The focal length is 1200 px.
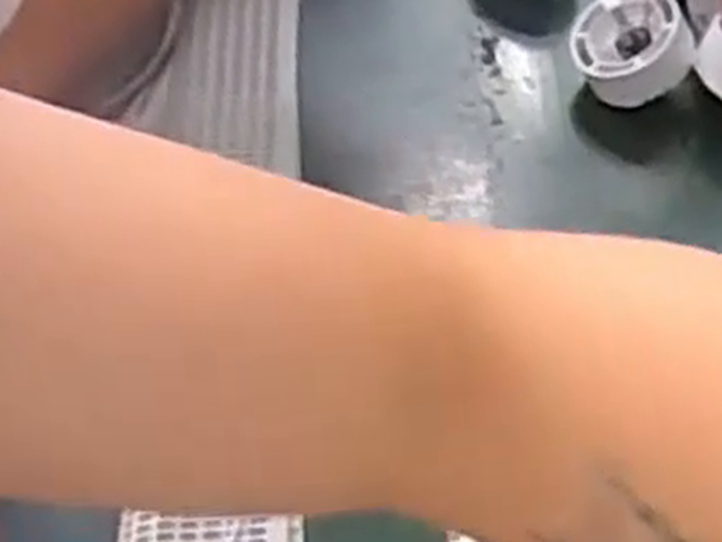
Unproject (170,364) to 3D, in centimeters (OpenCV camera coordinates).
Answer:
(-3.6, 1.9, 25.1)

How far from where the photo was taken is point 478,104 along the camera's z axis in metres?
0.591

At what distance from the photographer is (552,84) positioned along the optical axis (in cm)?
60.7

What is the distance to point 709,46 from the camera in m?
0.564

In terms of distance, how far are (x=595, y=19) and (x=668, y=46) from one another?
0.048 metres

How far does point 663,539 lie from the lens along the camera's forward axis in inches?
9.80

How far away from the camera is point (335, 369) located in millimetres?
255

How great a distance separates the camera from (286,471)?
0.868 feet

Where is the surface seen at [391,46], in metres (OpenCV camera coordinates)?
(0.019, -0.115, 0.643)

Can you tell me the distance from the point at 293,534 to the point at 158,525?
46 millimetres

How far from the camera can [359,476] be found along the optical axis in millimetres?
266

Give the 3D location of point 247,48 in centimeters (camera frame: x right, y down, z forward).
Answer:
(-5.5, -11.6, 67.4)

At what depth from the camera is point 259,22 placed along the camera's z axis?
0.662 meters

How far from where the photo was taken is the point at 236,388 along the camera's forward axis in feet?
0.836
